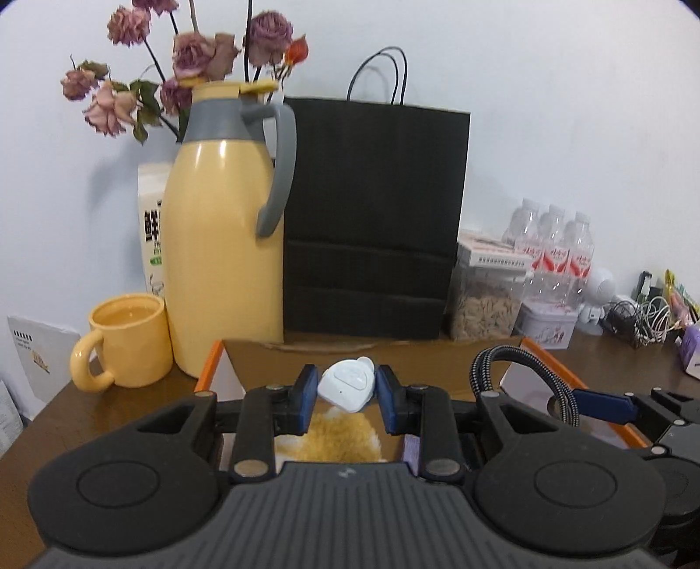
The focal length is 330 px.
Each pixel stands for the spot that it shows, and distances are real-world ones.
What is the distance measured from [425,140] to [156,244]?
371 millimetres

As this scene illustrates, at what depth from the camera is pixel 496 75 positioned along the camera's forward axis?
0.433 m

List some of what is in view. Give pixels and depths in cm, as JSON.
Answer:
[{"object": "black paper bag", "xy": [372, 219], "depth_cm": 42.4}, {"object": "tin", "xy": [547, 324], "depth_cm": 43.9}, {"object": "yellow mug", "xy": [127, 342], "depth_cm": 27.6}, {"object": "yellow thermos jug", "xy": [223, 245], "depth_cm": 28.6}]

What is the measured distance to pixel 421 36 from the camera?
415 mm

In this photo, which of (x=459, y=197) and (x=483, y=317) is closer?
(x=459, y=197)

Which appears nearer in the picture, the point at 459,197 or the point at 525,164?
the point at 459,197

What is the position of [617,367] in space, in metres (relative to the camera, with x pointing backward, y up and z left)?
(-0.397, -0.126, -0.449)

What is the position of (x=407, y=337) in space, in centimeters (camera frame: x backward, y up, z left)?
(-46.7, -6.6, -8.6)

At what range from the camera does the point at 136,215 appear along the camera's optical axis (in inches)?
20.74

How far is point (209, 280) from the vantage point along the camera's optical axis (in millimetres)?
294

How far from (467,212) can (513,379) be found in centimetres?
30.6

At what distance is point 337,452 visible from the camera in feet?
0.673

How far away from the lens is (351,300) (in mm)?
454

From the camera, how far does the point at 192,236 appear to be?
0.279 m

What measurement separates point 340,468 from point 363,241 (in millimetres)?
389

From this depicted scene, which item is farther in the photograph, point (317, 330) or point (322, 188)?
point (317, 330)

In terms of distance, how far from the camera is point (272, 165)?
1.026 feet

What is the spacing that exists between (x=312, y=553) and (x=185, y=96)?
1.310 feet
